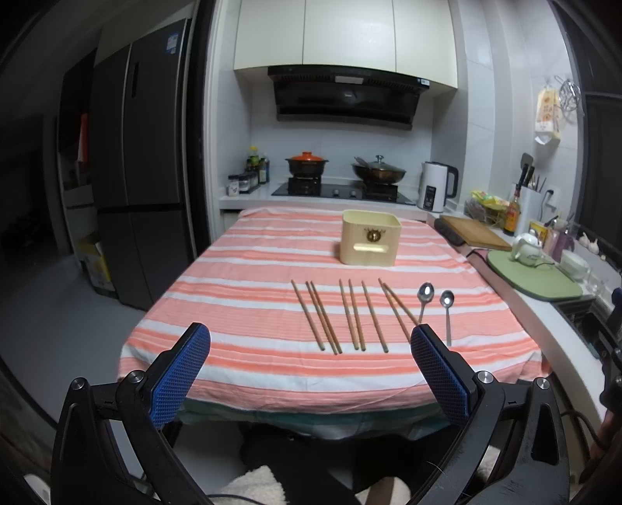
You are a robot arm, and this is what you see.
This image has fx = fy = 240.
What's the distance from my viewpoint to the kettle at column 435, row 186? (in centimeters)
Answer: 100 cm
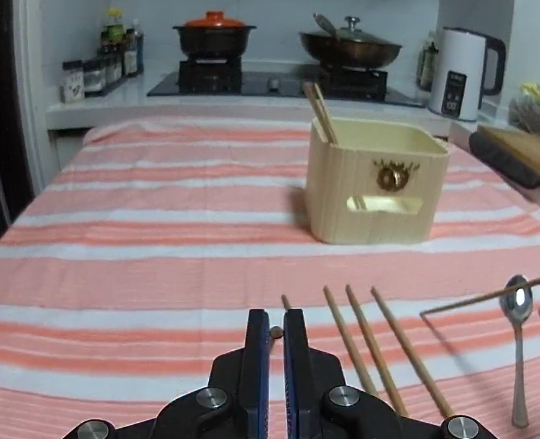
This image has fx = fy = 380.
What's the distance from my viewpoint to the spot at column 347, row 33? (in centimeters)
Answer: 102 cm
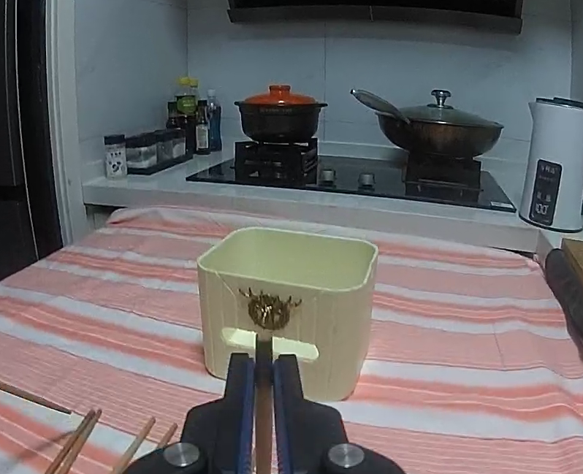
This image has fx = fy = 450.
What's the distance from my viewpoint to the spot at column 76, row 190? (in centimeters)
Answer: 101 cm
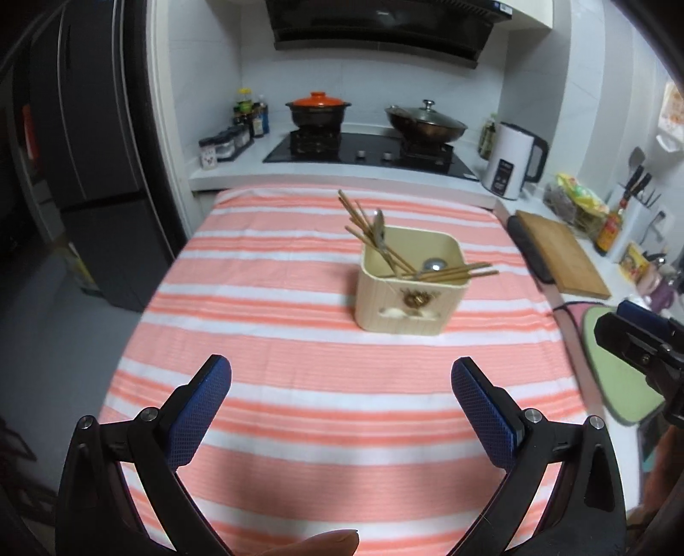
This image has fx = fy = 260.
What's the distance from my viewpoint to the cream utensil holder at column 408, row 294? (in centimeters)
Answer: 35 cm
